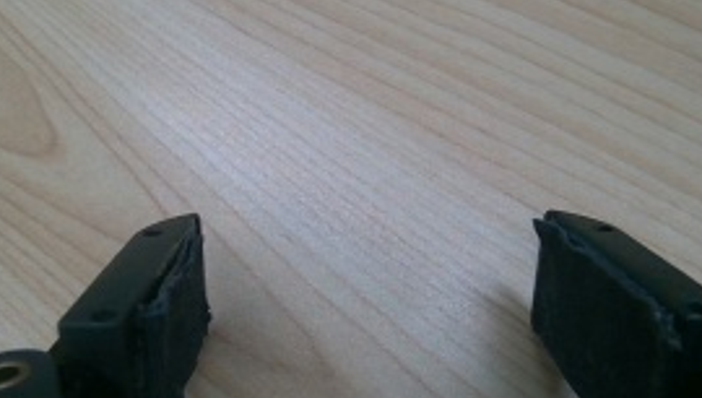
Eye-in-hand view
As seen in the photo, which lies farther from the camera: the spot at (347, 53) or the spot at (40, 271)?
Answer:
the spot at (347, 53)
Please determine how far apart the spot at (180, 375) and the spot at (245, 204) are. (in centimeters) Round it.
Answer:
Roughly 5 cm in a straight line.
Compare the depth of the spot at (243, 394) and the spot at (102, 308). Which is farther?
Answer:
The spot at (243, 394) is the more distant one.
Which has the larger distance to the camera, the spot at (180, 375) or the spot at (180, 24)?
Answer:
The more distant is the spot at (180, 24).
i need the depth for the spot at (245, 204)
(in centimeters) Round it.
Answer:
The spot at (245, 204) sits about 12 cm away.
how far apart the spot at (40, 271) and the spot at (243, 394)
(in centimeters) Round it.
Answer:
Straight line: 5 cm.
